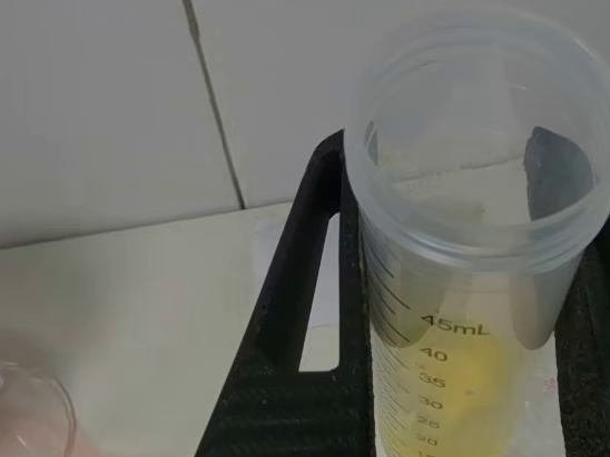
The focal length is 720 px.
The spot at x=12, y=326 has a depth from the camera of 51.1 cm.
From the look of it, the spot at x=87, y=426 is 45.4 cm from the camera.
From the spot at x=141, y=291 to the spot at x=38, y=329 it is 6.9 cm.
As the crow flies, the spot at x=143, y=55 to the spot at x=573, y=6 is 27.4 cm.
The depth of the spot at x=38, y=329 is 50.7 cm.
The spot at x=573, y=6 sits 43.9 cm from the camera.
Of the spot at x=143, y=55 and the spot at x=39, y=232, the one with the larger depth is the spot at x=39, y=232.
From the look of it, the spot at x=141, y=291 is 51.6 cm from the camera.
